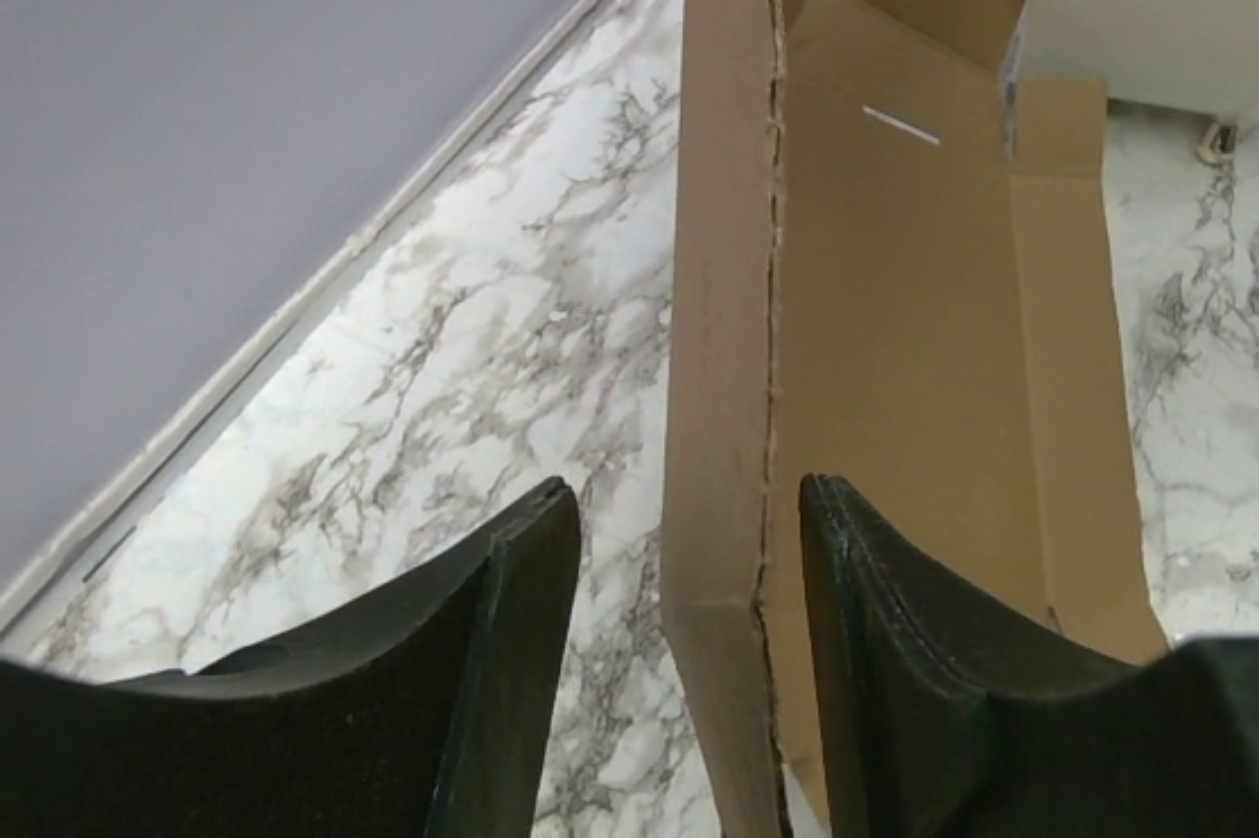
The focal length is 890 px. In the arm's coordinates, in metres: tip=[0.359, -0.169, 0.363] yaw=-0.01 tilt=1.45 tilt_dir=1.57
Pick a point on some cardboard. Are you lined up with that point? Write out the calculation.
Cardboard: pixel (896, 328)
Spot straight below the gripper: (772, 799)
Offset right in the image ≈ 0.073 m
Offset up in the image ≈ 0.195 m
Image right, in the arm's axes = (cos(yaw), sin(yaw)) = (cos(-0.01), sin(-0.01)) = (1.000, -0.010)
Image up, in the arm's axes = (-sin(yaw), cos(yaw)) = (0.010, 1.000)
Move = offset right × image right + offset up × image up = 0.073 × (1.000, -0.010) + 0.195 × (0.010, 1.000) = (0.075, 0.194) m
New position = tip + move = (0.359, -0.169) + (0.075, 0.194) = (0.434, 0.025) m
Length of the move = √(0.075² + 0.194²) = 0.208 m
Lined up (within 0.02 m)? 0.208 ≥ 0.02, so no
